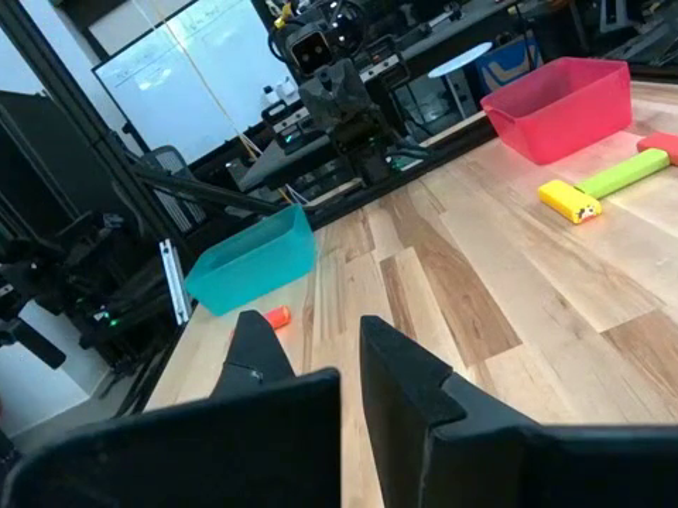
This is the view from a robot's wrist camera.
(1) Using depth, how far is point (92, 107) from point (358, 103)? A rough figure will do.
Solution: around 44 centimeters
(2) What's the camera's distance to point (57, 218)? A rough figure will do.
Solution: around 277 centimeters
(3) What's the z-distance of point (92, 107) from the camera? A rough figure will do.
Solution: around 70 centimeters
